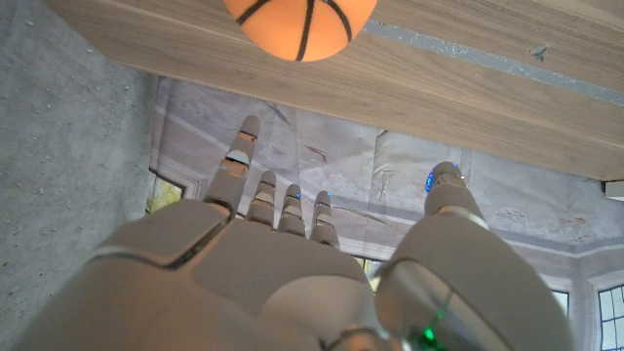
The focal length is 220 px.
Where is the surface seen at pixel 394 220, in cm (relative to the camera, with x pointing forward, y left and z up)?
(52.2, -18.9, -8.4)

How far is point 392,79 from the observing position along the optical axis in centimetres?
34.7

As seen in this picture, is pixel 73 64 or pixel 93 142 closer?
pixel 73 64

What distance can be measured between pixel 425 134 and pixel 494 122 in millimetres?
129

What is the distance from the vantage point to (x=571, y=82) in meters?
0.295

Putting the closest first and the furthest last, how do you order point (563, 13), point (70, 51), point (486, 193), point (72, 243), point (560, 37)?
point (563, 13), point (560, 37), point (70, 51), point (72, 243), point (486, 193)

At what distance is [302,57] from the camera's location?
0.505 feet

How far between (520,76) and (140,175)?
0.816 meters

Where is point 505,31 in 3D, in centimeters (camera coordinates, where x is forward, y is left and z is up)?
(23.9, -20.9, 15.4)

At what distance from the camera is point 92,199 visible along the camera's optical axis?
1.459 feet

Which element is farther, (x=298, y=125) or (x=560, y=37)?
(x=298, y=125)

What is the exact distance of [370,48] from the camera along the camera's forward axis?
0.953 ft

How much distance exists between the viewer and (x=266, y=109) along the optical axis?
0.491 m

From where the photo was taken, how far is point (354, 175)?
51.9cm

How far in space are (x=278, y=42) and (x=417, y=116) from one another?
1.264ft

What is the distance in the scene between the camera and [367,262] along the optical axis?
502 millimetres

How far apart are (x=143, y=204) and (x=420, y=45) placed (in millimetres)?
746
